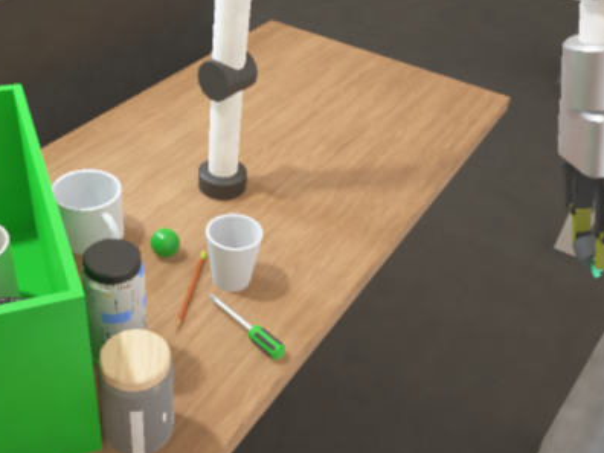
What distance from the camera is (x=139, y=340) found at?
661 millimetres

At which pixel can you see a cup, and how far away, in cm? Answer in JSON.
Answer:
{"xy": [232, 261], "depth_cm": 85.6}

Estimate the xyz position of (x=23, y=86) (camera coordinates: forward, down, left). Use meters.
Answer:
(1.160, -0.239, 0.476)

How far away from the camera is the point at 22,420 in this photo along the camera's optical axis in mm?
620

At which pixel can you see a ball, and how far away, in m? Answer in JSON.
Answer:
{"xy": [165, 243], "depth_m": 0.909}

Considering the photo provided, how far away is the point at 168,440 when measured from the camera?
70.9 cm

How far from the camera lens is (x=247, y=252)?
0.852 m

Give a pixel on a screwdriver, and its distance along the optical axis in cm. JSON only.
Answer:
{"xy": [257, 333], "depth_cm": 82.0}

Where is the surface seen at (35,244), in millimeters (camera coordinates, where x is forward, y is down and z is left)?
(919, 25, 361)

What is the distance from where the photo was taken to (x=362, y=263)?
3.194ft

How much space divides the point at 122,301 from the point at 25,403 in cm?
14.1

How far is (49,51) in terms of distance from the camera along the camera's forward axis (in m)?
1.182

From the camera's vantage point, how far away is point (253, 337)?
2.696 ft

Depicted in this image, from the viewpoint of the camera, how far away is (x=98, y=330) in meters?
0.727
